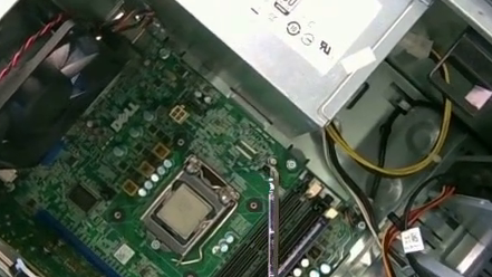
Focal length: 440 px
**Question:** For a two-finger grasp, how wide is the CPU socket (mm)?
**Answer:** 66 millimeters

**Question:** depth of the CPU socket
(Unit: mm)
**Answer:** 337 millimeters

